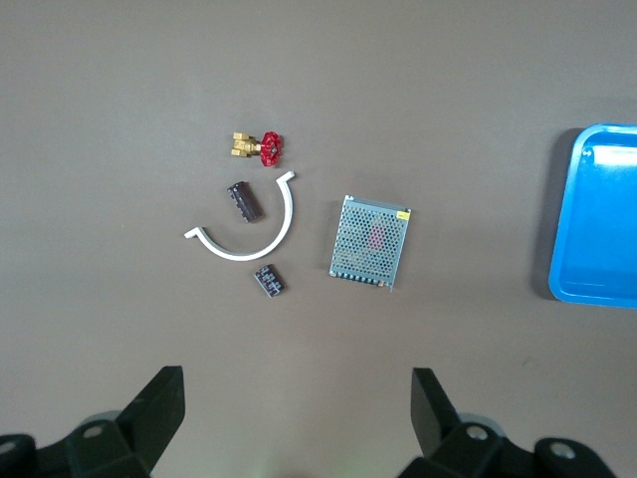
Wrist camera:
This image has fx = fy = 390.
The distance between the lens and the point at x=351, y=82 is fifty-eight centimetres.
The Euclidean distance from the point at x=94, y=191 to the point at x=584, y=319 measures eighty-two centimetres.
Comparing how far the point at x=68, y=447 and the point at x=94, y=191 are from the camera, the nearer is the point at x=68, y=447.
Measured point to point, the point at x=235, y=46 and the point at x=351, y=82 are eighteen centimetres apart.
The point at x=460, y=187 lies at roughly fifty-nine centimetres from the camera.
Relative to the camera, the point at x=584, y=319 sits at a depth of sixty-one centimetres.
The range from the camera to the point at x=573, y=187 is fifty-five centimetres.
